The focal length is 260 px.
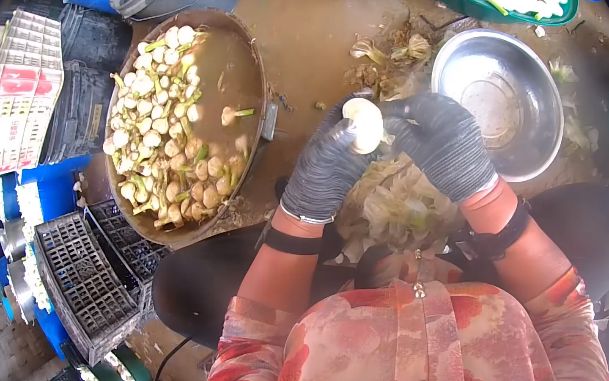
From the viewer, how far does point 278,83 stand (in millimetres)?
687

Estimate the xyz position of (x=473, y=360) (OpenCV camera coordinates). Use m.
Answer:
(0.121, 0.123, 0.129)

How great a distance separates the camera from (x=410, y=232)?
0.478m

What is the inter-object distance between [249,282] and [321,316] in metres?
0.115

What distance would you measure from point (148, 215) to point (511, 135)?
1.057 metres

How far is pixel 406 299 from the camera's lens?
203mm

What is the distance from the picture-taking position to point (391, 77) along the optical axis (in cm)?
58.3

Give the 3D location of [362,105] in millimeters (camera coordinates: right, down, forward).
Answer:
(58, -89, 255)

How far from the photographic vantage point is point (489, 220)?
0.696ft

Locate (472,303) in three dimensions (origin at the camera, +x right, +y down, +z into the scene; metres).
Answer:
(0.143, 0.095, 0.173)

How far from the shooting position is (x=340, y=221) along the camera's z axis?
648mm

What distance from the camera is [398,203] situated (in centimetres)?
48.4

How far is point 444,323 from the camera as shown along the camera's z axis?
165mm

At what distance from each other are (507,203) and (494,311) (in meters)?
0.112

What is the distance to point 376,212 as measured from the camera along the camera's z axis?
19.53 inches
